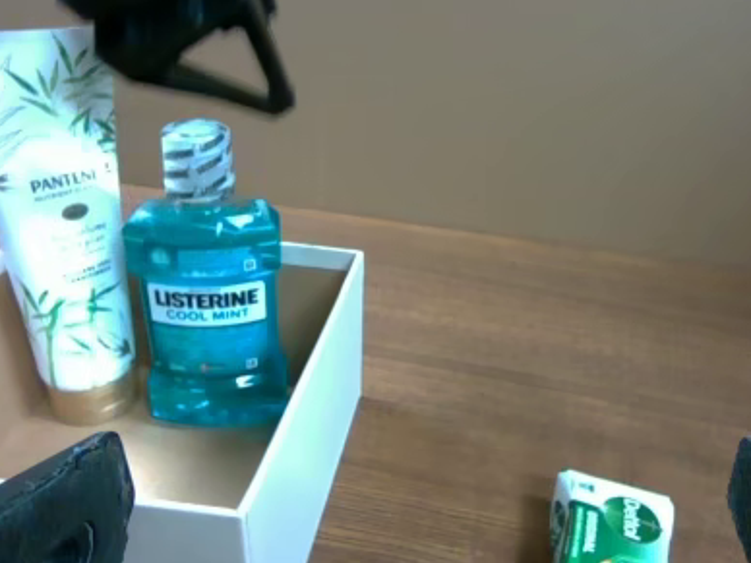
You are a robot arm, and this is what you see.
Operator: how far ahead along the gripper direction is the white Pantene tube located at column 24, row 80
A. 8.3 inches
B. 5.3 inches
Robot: A. 8.3 inches
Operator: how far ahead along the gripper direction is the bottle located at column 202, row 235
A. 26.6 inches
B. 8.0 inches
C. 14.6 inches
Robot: B. 8.0 inches
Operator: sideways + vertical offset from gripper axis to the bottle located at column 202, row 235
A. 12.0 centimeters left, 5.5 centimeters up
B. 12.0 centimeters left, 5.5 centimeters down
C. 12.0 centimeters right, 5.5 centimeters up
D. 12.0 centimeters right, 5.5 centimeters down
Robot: B. 12.0 centimeters left, 5.5 centimeters down
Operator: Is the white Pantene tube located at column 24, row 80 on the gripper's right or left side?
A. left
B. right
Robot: A. left
